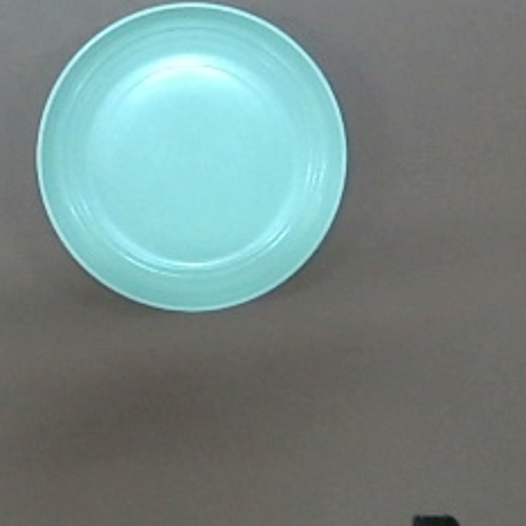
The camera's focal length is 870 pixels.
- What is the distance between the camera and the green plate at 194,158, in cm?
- Around 58 centimeters
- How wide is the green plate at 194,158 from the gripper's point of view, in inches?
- Around 8 inches
